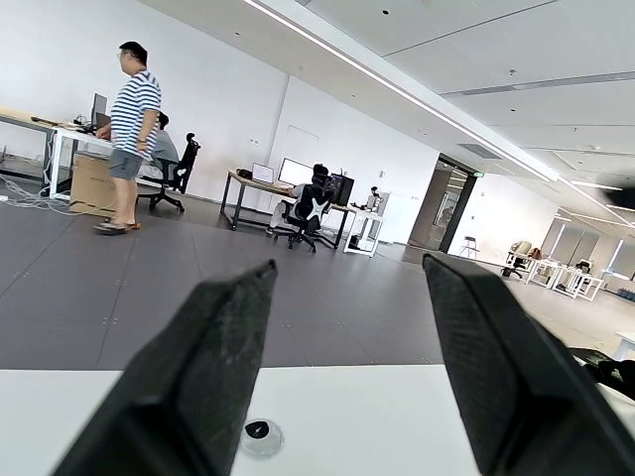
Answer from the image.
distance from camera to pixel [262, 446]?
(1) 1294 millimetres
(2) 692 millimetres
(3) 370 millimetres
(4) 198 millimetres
(3)
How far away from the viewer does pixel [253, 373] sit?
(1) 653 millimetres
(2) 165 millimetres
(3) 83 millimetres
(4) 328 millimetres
(3)
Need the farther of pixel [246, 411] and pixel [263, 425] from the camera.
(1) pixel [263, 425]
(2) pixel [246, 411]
(1)
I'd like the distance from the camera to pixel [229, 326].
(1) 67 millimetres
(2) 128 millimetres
(1)
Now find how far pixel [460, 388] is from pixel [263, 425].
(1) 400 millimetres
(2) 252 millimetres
(1)
